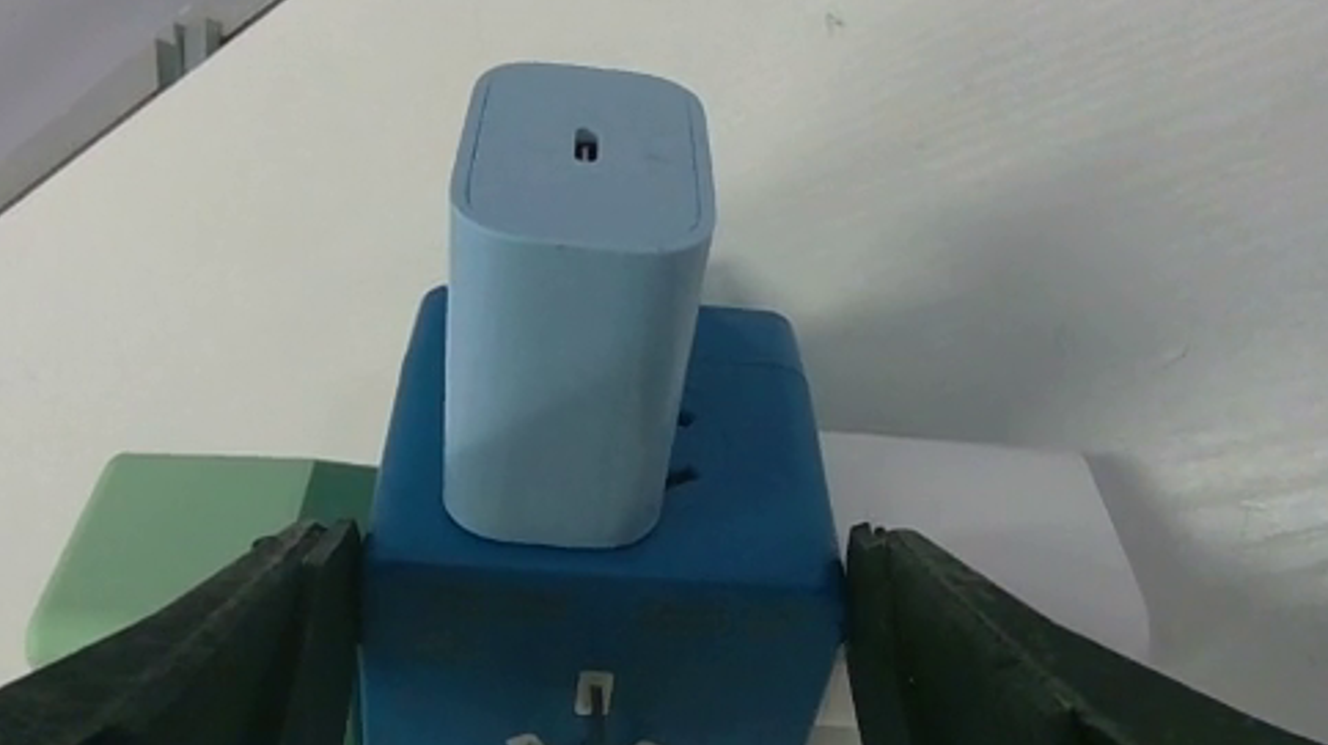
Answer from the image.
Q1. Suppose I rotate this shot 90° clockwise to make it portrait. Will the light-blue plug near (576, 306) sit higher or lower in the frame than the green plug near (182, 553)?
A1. Lower.

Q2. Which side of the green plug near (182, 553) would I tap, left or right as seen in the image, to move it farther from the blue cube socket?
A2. Right.

